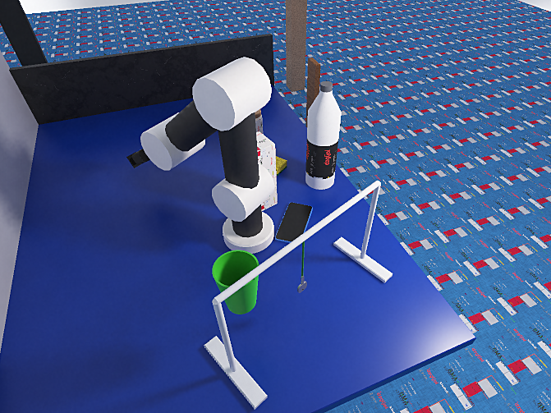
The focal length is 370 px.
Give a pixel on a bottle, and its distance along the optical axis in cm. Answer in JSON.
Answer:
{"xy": [322, 139], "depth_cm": 96.9}

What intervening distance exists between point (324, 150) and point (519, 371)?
42.65 inches

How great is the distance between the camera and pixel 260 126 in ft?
3.84

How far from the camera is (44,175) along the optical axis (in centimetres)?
117.6

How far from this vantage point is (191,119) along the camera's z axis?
29.33 inches

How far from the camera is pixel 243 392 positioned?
0.68 metres

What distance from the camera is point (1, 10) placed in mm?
1862

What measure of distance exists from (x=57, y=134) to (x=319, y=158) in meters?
0.96

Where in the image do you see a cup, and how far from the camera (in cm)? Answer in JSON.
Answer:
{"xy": [233, 272], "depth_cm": 65.4}

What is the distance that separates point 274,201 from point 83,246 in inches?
19.80

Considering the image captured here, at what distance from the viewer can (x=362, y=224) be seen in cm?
98.3

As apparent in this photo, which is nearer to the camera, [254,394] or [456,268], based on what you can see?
[254,394]

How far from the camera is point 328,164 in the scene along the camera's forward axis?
1031 millimetres

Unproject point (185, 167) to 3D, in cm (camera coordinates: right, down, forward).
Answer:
(-28.2, -12.3, 118.5)

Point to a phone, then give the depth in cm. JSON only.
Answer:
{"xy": [293, 222], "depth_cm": 98.4}

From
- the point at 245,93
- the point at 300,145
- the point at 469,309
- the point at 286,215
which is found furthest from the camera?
the point at 469,309

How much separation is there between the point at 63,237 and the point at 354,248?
29.44 inches

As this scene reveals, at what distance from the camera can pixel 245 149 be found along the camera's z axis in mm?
738

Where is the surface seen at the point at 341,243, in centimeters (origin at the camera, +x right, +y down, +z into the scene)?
(16.7, 9.3, 92.2)

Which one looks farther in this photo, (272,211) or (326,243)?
(272,211)
